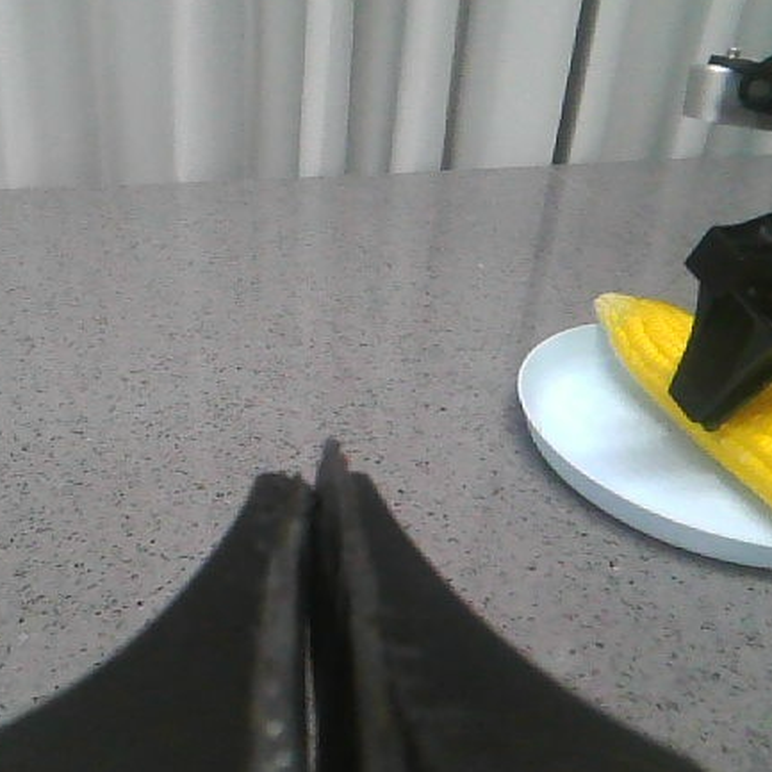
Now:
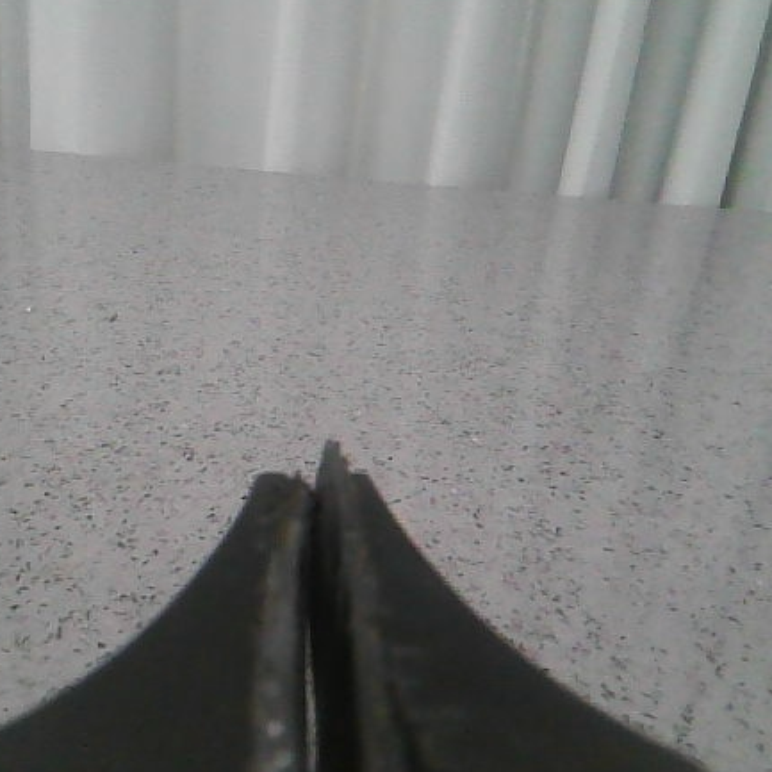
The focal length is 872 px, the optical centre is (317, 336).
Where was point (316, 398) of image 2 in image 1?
[83, 485]
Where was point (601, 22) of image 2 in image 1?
[315, 12]
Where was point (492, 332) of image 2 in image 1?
[242, 367]
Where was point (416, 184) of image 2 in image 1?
[166, 180]
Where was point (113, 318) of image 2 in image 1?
out of view
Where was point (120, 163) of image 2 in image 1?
out of view
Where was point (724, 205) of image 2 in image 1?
[447, 166]
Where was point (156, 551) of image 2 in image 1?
out of view
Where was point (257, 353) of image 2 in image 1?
[23, 441]
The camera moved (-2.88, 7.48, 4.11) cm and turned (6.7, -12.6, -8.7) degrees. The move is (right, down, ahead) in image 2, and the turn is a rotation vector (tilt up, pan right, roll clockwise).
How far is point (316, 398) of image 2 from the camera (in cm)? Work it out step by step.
Match in image 1: (83, 485)
Lens distortion: small
Without the rotation = (83, 485) rotated by (-6.7, 12.6, 8.7) degrees = (249, 562)
Shift in y = 562 − 398 = 164 px
Pixels from centre = 562 − 336 = 226 px
Depth = (focal length × move down − pixels from centre × move ahead) / shift = (872 × 7.48 − 226 × 4.11) / 164 = (6522.56 − 928.86) / 164 = 5593.7 / 164 = 34.1 cm
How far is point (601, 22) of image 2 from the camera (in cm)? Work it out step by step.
Match in image 1: (315, 12)
Lens distortion: small
Without the rotation = (315, 12) rotated by (-6.7, 12.6, 8.7) degrees = (548, 134)
Shift in y = 134 − 22 = 112 px
Pixels from centre = 134 − 336 = -202 px
Depth = (focal length × move down − pixels from centre × move ahead) / shift = (872 × 7.48 − (-202) × 4.11) / 112 = (6522.56 − (-830.22)) / 112 = 7352.78 / 112 = 65.6 cm
